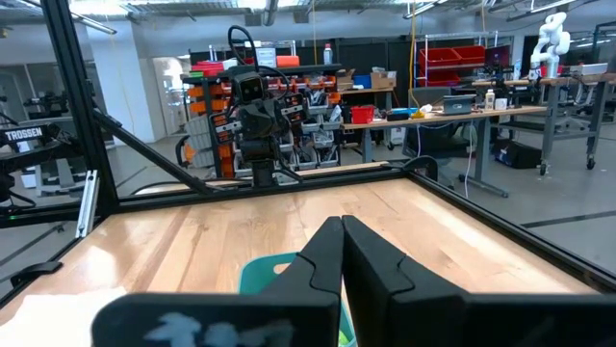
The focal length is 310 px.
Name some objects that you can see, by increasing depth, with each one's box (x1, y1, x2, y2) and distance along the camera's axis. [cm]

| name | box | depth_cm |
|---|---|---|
| white paper sheet | [0, 287, 126, 347] | 36.4 |
| teal plastic bin | [239, 253, 356, 347] | 36.6 |
| red plastic bin | [351, 105, 374, 123] | 243.4 |
| red plastic bin | [192, 62, 224, 76] | 254.7 |
| white bottle | [485, 89, 496, 111] | 267.1 |
| black office chair | [402, 124, 470, 189] | 294.2 |
| computer monitor | [485, 45, 511, 67] | 370.6 |
| cardboard box | [371, 71, 397, 90] | 384.0 |
| blue plastic bin | [353, 75, 372, 89] | 390.0 |
| red plastic bin | [419, 48, 461, 70] | 430.4 |
| red plastic bin | [452, 45, 485, 65] | 434.9 |
| red plastic bin | [419, 71, 460, 87] | 436.7 |

